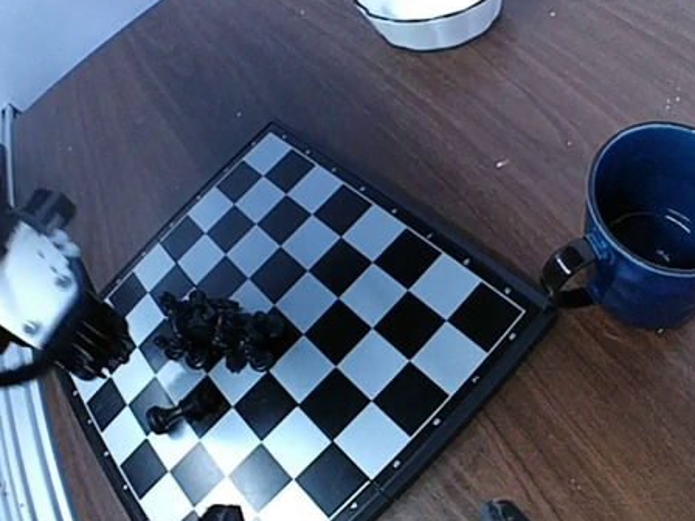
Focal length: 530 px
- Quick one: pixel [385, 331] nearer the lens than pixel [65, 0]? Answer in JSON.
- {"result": true}
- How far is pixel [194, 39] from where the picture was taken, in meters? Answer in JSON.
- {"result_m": 0.581}
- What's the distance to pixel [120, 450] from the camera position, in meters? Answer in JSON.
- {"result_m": 0.329}
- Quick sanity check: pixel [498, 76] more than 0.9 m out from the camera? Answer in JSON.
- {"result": false}
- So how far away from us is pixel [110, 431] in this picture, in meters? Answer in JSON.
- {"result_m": 0.338}
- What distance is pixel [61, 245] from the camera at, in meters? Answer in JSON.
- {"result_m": 0.252}
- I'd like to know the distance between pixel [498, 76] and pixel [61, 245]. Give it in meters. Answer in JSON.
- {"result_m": 0.341}
